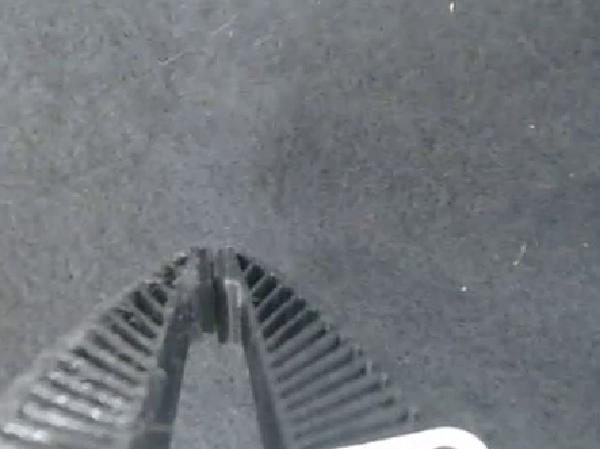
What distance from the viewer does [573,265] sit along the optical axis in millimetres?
139

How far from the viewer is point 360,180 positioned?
0.14 m

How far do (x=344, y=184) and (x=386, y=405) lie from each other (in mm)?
62

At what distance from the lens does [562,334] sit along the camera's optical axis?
0.14 meters

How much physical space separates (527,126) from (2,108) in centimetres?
12.4

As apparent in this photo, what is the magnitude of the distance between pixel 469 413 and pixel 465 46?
8.3 cm

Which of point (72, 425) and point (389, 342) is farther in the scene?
point (389, 342)

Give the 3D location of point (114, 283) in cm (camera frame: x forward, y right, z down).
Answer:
(15.2, -4.6, 1.5)

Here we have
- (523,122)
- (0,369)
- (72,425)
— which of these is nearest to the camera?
(72,425)

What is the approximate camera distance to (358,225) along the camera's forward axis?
143 mm

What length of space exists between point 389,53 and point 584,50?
0.131 feet

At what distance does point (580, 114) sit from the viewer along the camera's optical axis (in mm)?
134

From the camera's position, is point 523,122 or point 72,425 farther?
point 523,122

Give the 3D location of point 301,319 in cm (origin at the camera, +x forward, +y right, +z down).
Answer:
(10.7, 0.0, 1.6)

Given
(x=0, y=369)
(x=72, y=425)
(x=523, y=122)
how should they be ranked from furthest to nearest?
(x=0, y=369) → (x=523, y=122) → (x=72, y=425)

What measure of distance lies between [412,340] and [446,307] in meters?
0.01

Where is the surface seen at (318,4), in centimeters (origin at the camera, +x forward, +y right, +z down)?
(13.6, 0.4, -4.9)

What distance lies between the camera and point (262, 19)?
0.14m

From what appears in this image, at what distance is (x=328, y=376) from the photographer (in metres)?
0.09

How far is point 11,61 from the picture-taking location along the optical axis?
0.14m

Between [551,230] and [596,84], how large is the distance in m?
0.03

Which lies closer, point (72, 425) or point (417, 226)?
point (72, 425)

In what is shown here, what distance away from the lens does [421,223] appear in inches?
5.55
